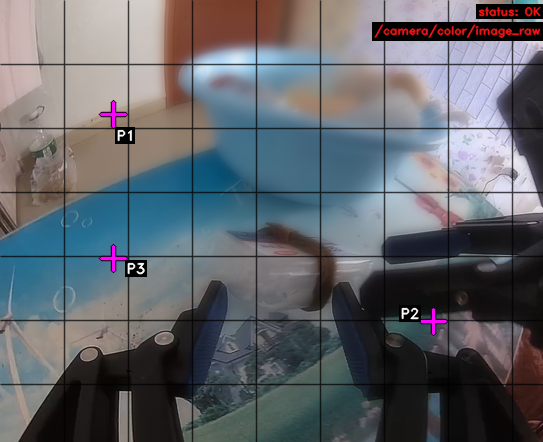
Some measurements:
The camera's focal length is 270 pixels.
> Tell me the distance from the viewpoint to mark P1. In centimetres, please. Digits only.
124.1
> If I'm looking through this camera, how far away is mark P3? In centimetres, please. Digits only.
17.0
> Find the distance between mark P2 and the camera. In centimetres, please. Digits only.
16.0
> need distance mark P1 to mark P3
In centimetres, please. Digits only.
147.5
